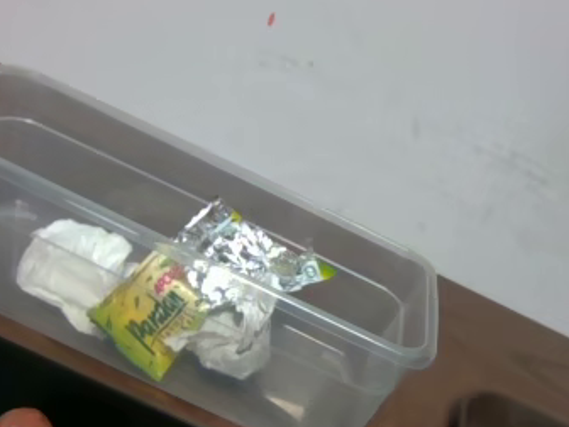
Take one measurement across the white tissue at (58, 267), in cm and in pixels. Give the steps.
Real size ≈ 5.0 cm
Edge pixels: (25, 254), (113, 288)
Size in pixels = √((113 − 25)² + (288 − 254)²) = 94 px
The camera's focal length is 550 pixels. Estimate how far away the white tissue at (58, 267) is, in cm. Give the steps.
Depth = focal length × real size ÷ size in pixels = 550 × 5.0 ÷ 94 = 29.3 cm
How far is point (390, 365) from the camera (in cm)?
27.7
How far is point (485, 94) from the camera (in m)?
0.535
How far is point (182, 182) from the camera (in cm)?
38.5
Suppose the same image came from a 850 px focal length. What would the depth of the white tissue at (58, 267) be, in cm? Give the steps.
Depth = focal length × real size ÷ size in pixels = 850 × 5.0 ÷ 94 = 45.2 cm
